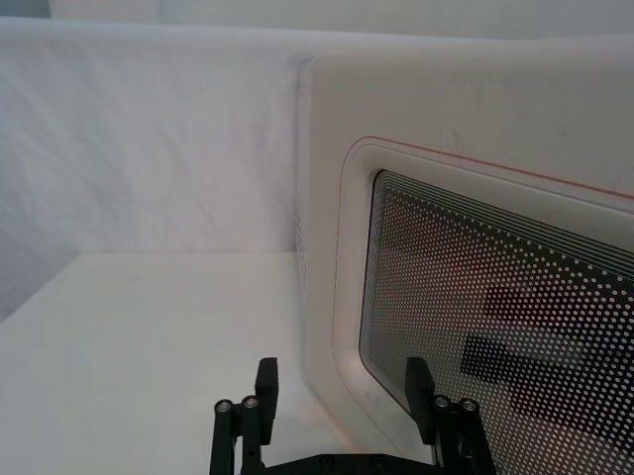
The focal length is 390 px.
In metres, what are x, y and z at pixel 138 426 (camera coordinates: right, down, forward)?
(-0.130, 0.135, 0.278)

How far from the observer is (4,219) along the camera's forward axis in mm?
493

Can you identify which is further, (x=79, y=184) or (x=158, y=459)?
(x=79, y=184)

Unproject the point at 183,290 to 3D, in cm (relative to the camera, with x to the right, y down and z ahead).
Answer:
(-15.7, 6.1, 45.0)

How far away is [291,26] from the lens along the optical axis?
1.789 ft

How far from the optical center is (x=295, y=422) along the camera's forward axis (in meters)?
0.288

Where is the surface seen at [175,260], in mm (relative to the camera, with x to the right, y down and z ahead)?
(-190, 30, 515)

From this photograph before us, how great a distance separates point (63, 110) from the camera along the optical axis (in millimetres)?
456

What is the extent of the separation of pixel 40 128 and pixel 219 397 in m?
0.389

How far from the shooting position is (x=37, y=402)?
0.952ft

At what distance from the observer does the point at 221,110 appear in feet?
1.582

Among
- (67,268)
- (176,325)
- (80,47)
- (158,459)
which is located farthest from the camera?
(67,268)

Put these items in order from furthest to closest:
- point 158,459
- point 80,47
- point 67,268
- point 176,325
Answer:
point 67,268 > point 80,47 > point 176,325 > point 158,459

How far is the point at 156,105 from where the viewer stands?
1.538 ft

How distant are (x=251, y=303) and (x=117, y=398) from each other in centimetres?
16.5

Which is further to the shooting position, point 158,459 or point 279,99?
point 279,99

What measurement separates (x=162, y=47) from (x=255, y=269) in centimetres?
28.4

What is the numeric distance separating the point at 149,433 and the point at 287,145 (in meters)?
0.360

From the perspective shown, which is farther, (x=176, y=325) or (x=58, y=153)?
(x=58, y=153)

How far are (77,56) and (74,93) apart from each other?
0.041m

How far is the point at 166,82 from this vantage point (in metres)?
0.461

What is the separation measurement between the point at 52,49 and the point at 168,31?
0.418 feet

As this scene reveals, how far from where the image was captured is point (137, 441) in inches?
10.48
